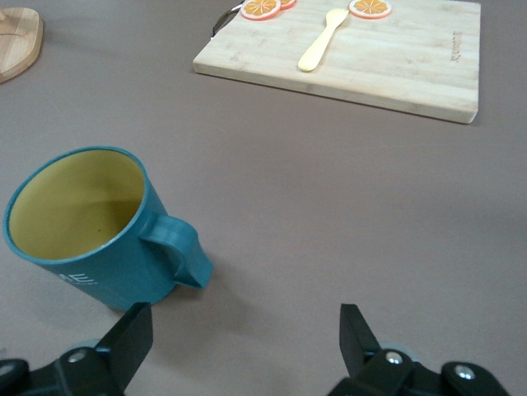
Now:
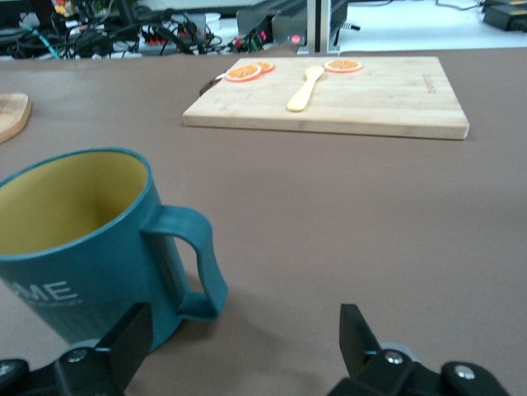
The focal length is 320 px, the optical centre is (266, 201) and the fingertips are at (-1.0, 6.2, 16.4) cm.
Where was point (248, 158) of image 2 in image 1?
[251, 122]
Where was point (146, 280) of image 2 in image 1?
[146, 266]
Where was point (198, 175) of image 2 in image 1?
[202, 137]
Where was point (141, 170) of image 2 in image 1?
[139, 171]
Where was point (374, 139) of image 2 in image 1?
[379, 113]
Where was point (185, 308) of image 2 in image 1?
[179, 276]
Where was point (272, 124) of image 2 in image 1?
[281, 83]
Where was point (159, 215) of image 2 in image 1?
[154, 224]
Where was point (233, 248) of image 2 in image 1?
[225, 222]
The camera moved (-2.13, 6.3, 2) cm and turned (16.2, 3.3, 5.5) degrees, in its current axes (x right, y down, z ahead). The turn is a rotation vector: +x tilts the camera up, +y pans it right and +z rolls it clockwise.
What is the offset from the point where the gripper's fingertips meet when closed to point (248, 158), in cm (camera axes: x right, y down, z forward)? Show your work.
Same point in image 1: (251, 122)
Lens distortion: small
With the camera's turn undone = (251, 122) rotated by (-16.2, -3.3, -5.5) degrees = (230, 216)
Disparity in y = 216 - 158 = 58 px
Pixels from centre = 216 - 201 = 15 px
Depth = (focal length * move down - pixels from centre * move ahead) / disparity = (320 * 6.3 - 15 * 2) / 58 = (2016 - 30) / 58 = 1986 / 58 = 34.2 cm
Right of the camera = (x - centre x) * depth / focal length = (248 - 266) * 34.2 / 320 = -1.9 cm
Down from the camera = (y - centre y) * depth / focal length = (158 - 201) * 34.2 / 320 = -4.6 cm
From the fingertips = (right, down, depth) - fingertips = (-1.9, -4.6, 34.2) - (-1.0, 6.2, 16.4) = (-0.9, -10.8, 17.8) cm
Is that point where the fingertips would close? no
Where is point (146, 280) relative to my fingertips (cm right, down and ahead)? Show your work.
Same point in image 1: (146, 266)
Lens distortion: small
With the camera's turn undone = (146, 266) rotated by (-16.2, -3.3, -5.5) degrees = (122, 386)
Disparity in y = 386 - 280 = 106 px
Pixels from centre = 386 - 201 = 185 px
Depth = (focal length * move down - pixels from centre * move ahead) / disparity = (320 * 6.3 - 185 * 2) / 106 = (2016 - 370) / 106 = 1646 / 106 = 15.5 cm
Right of the camera = (x - centre x) * depth / focal length = (146 - 266) * 15.5 / 320 = -5.8 cm
Down from the camera = (y - centre y) * depth / focal length = (280 - 201) * 15.5 / 320 = 3.8 cm
From the fingertips = (right, down, depth) - fingertips = (-5.8, 3.8, 15.5) - (-1.0, 6.2, 16.4) = (-4.8, -2.4, -0.9) cm
Is that point where the fingertips would close? no
